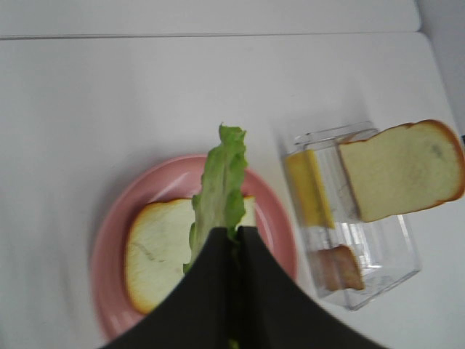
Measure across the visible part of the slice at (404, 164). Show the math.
Real size ≈ 10.0 cm
Edge pixels: (394, 127), (418, 209)
Size in pixels = √((418 - 394)² + (209 - 127)²) = 85 px
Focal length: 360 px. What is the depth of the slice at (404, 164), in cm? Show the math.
Distance = focal length · real size / size in pixels = 360 · 10.0 / 85 = 42.4 cm
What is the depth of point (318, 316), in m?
0.07
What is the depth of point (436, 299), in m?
0.53
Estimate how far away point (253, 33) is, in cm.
46.8
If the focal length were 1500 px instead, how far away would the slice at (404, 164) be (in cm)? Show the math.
Distance = focal length · real size / size in pixels = 1500 · 10.0 / 85 = 176.5 cm
